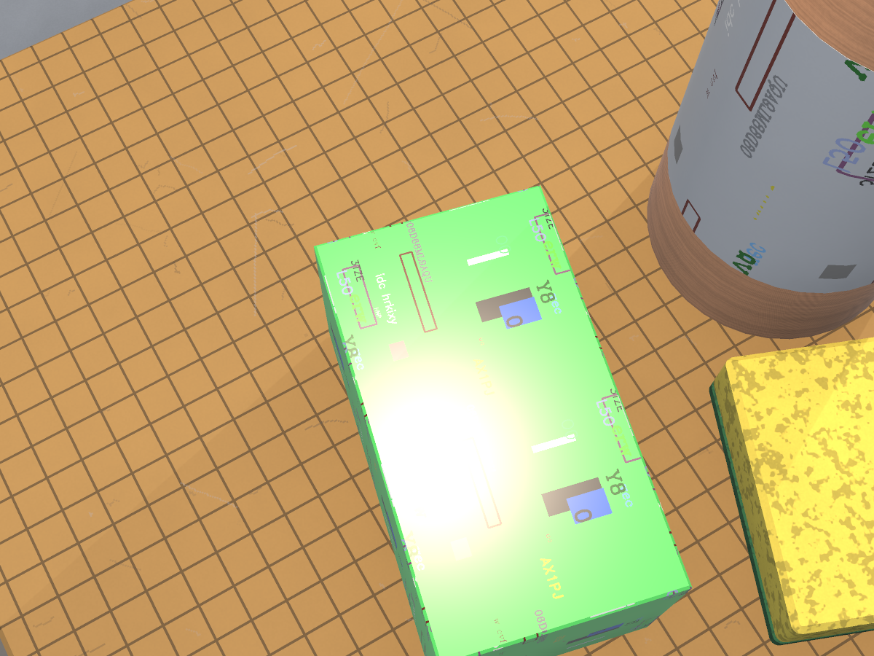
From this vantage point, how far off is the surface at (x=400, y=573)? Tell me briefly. Maybe 0.390 metres.
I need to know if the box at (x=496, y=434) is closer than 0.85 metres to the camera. yep
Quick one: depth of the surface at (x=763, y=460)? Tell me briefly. Roughly 0.383 metres.
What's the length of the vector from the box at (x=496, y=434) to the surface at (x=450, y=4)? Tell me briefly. Best guess: 0.203 metres.
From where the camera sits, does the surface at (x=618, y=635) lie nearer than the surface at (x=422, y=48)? yep
